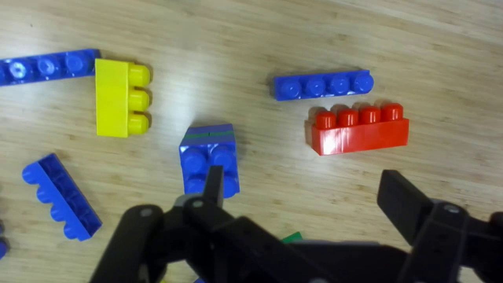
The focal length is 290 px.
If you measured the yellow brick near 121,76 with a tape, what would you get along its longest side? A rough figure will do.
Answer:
Approximately 93 millimetres.
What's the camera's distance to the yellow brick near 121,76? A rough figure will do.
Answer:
Approximately 346 millimetres.
